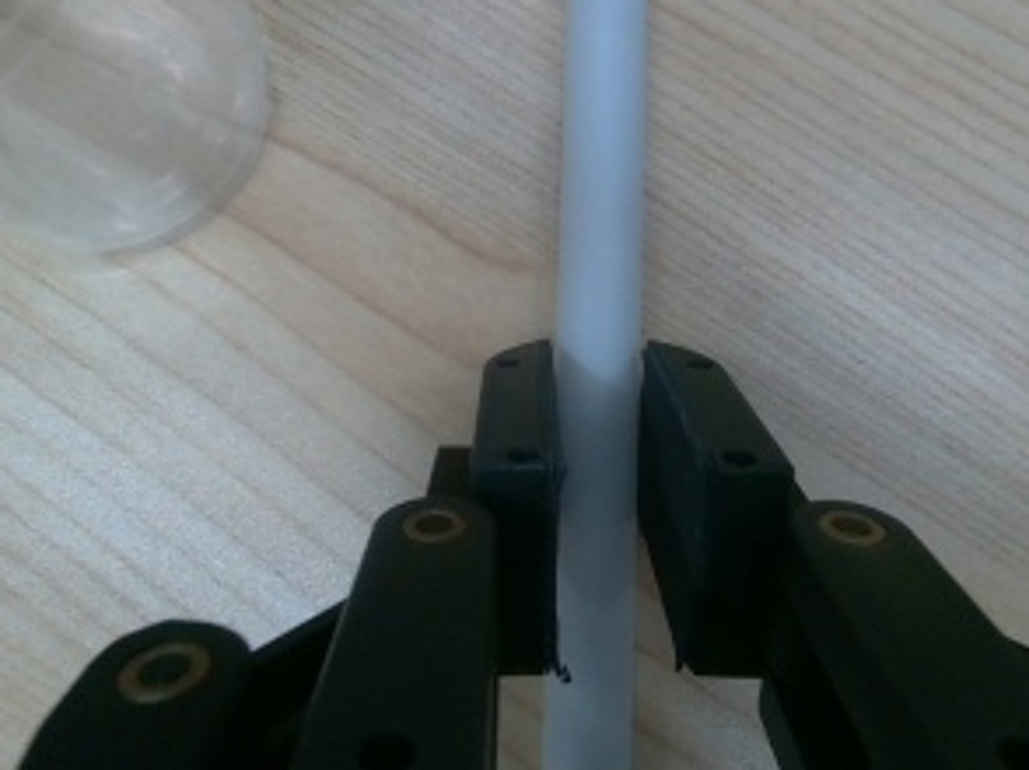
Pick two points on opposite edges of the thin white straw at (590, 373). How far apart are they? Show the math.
Real size ≈ 1.0 cm
Endpoints: (553, 373), (637, 375)
Size in the image = √((637 − 553)² + (375 − 373)²) = 84 px
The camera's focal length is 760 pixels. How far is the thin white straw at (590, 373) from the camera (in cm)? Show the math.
Depth = focal length × real size / size in the image = 760 × 1.0 / 84 = 9.0 cm
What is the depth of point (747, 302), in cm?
11.5
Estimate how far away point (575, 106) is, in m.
0.094
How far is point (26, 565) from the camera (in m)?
0.111
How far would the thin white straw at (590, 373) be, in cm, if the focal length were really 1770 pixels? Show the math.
Depth = focal length × real size / size in the image = 1770 × 1.0 / 84 = 21.1 cm
